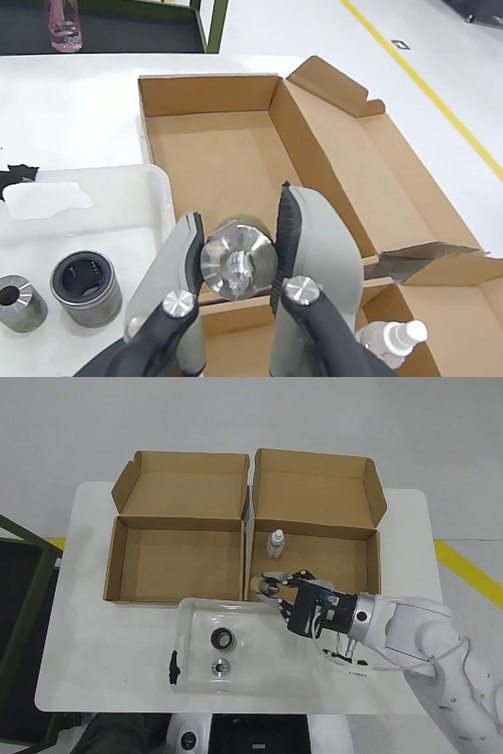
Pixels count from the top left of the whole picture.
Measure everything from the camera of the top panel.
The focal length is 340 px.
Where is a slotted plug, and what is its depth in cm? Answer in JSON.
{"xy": [16, 302], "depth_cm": 28.4}
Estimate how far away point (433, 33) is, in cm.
263.9
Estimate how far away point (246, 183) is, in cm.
46.8
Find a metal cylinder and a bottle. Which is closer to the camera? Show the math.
Metal cylinder: pixel (237, 269), depth ≈ 10.5 cm
Bottle: pixel (387, 340), depth ≈ 26.0 cm
Comparison: 10.5 < 26.0
Closer: metal cylinder
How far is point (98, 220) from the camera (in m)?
0.38
